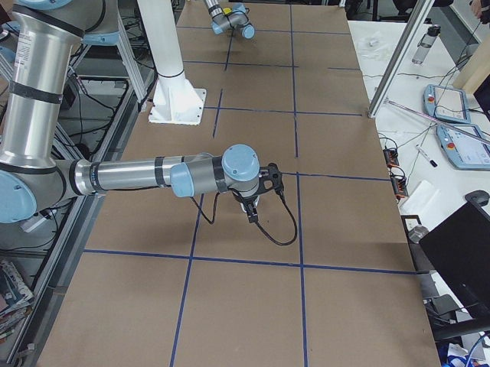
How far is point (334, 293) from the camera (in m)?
0.954
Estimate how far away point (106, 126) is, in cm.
243.8
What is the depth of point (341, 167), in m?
1.267
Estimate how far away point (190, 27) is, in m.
1.967
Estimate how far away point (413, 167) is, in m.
1.386
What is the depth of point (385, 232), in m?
1.081
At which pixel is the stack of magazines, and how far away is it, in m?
(15, 297), 1.520 m
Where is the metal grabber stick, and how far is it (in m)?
(408, 109), 1.631 m
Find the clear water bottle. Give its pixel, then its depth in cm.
(427, 40), 181.1 cm
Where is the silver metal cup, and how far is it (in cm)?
(417, 232), 109.9 cm
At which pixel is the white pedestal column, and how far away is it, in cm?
(174, 100), 137.0 cm
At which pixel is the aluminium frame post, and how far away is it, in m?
(420, 13), 1.017 m
